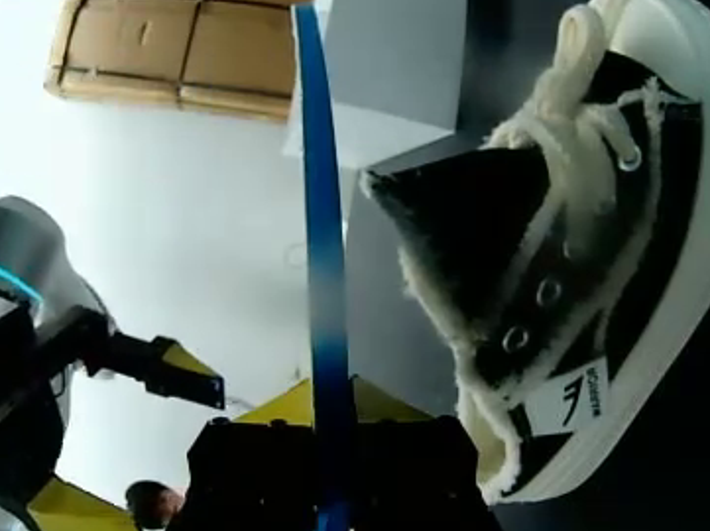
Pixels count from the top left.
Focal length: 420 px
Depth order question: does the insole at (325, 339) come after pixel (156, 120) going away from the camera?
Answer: No
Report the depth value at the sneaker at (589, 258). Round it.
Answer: 12 centimetres
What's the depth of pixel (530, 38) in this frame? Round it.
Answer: 26 centimetres
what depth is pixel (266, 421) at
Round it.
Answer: 9 centimetres
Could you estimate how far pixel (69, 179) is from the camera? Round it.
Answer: 132 centimetres
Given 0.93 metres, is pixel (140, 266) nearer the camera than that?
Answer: No
